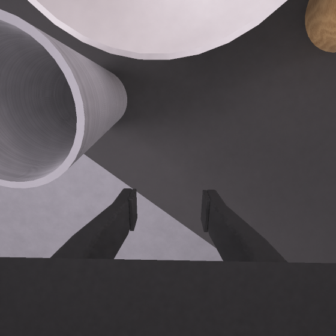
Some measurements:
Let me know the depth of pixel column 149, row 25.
14.3 centimetres
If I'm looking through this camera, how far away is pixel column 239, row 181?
20.0 centimetres
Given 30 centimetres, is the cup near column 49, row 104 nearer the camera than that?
yes
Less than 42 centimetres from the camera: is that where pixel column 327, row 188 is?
yes
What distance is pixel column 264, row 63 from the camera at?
16.6 centimetres
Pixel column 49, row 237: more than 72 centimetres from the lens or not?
yes
